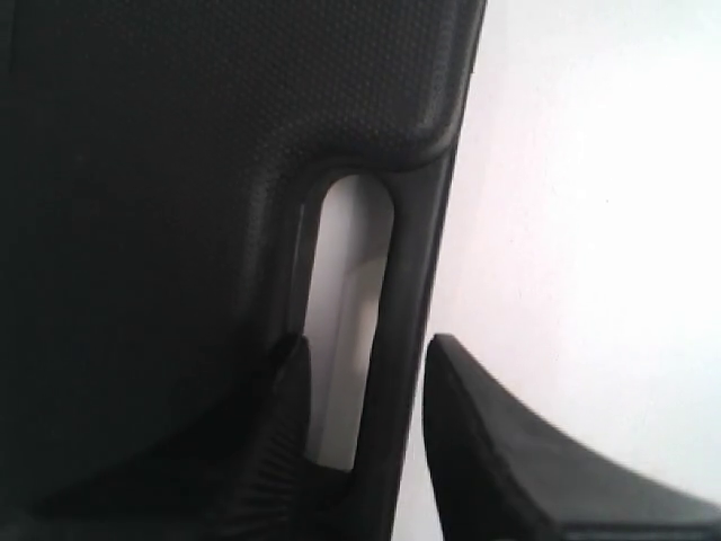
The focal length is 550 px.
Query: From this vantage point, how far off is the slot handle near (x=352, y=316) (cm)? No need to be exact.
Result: 19 centimeters
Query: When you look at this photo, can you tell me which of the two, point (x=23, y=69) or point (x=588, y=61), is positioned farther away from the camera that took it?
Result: point (x=588, y=61)
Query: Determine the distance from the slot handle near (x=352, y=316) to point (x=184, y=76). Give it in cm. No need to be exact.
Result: 9 centimeters
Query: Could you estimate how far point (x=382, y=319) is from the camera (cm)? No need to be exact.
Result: 15 centimeters
